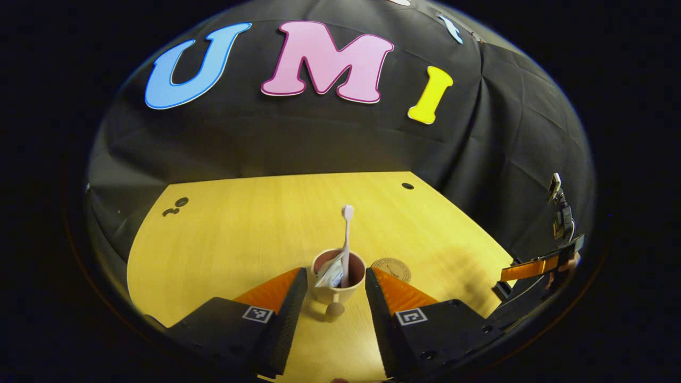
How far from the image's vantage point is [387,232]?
414 mm

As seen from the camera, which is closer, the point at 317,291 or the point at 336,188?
the point at 317,291

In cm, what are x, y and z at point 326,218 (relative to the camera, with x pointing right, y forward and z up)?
(-3.6, 43.1, -6.7)

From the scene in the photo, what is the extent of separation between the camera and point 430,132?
2.141 feet

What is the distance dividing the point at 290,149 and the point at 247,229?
0.33m

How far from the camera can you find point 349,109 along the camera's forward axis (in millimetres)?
488

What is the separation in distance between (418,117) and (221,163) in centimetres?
78.0

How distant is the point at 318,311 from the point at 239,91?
0.60 m

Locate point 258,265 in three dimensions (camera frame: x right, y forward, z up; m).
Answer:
(-0.154, 0.269, -0.151)

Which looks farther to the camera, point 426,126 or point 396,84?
point 426,126

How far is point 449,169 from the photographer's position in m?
0.84

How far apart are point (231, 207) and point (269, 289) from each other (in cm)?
38.7

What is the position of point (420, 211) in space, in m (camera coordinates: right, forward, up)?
(0.262, 0.515, -0.062)

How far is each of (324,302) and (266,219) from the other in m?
0.26

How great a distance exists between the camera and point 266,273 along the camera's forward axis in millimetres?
259

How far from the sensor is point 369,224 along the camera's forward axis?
43.3 centimetres

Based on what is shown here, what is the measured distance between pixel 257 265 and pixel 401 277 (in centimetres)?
28.6

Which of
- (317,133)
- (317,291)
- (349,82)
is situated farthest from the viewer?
(317,133)

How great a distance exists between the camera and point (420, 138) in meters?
0.67

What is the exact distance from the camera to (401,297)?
3.43 inches

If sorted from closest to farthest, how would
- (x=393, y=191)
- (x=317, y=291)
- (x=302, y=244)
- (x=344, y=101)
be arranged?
(x=317, y=291) → (x=302, y=244) → (x=344, y=101) → (x=393, y=191)

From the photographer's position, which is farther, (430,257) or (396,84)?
(396,84)

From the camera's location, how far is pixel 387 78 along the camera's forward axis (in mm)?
425
